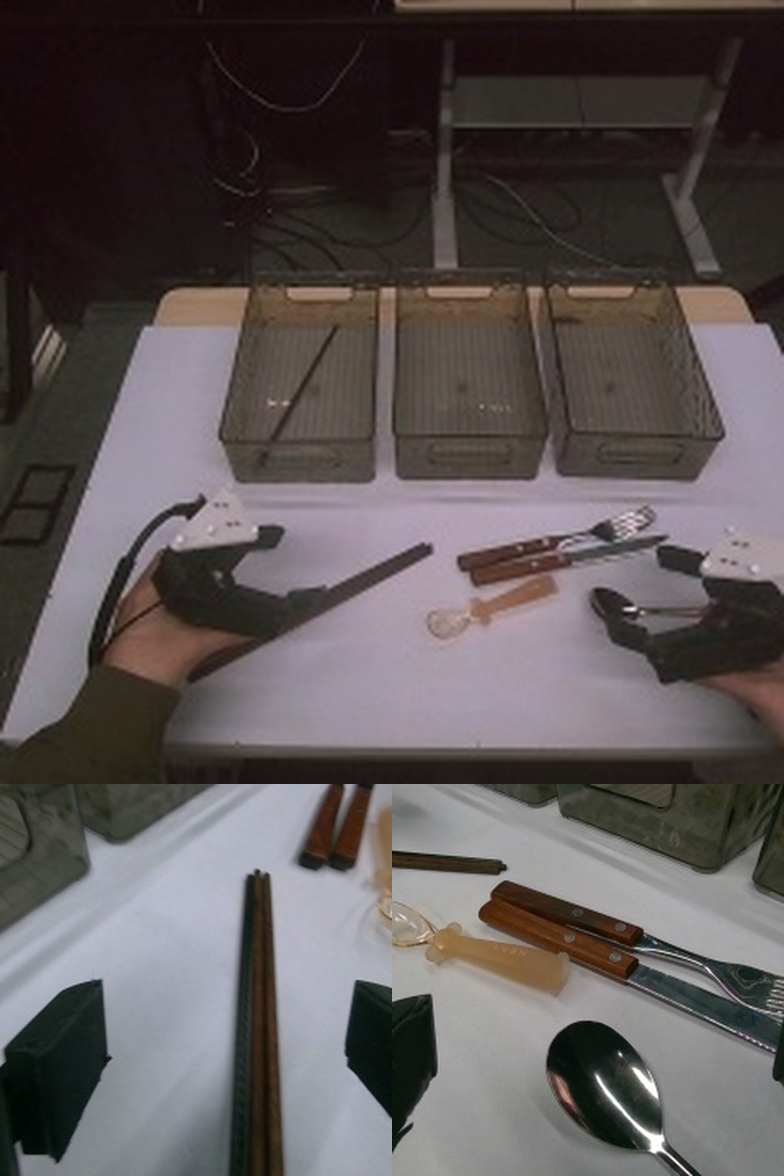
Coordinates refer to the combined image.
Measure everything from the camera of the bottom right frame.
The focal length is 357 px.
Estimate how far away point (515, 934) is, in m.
0.197
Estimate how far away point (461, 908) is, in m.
0.226
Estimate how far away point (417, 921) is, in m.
0.216
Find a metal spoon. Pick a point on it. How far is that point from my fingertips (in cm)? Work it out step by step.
Where the fingertips would meet: pixel (596, 1000), depth ~ 11.2 cm
Metal spoon: pixel (606, 1085), depth ~ 12.5 cm
Forward = object depth - fingertip depth = 12.5 - 11.2 = 1.3 cm
Right of the fingertips ~ 0.5 cm
Down from the fingertips ~ 3.1 cm
Distance = sqrt(forward**2 + right**2 + down**2) = sqrt(1.3**2 + 0.5**2 + 3.1**2) = 3.4 cm
